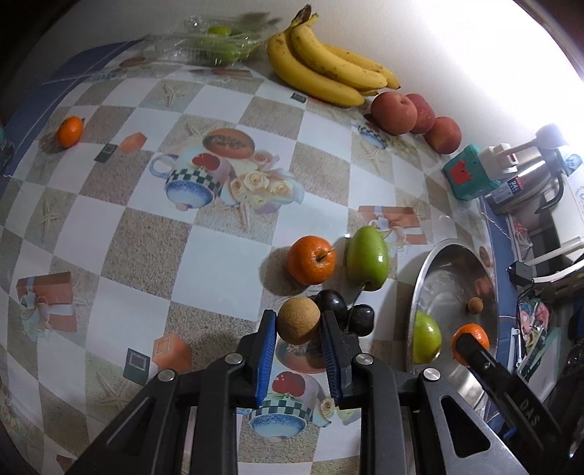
Report the point-to-point distance between the surface at x=141, y=352 and the tan fruit at x=298, y=320. (in inches)
4.7 inches.

Camera-wise, the tan fruit at x=298, y=320 or the surface at x=188, y=255, which is closer?
The tan fruit at x=298, y=320.

How far back from the surface at x=300, y=390 is the surface at x=483, y=242 along the optical axis? (in inches)
6.5 inches.

What is the distance between the camera and the surface at x=130, y=284? (in inches)
5.3 inches.

Work out how far the surface at x=141, y=352 is from the camera's viewpoint. (in inches)
4.8 inches.

Quick one: depth of the surface at x=441, y=328? (in inches)
8.8 inches.

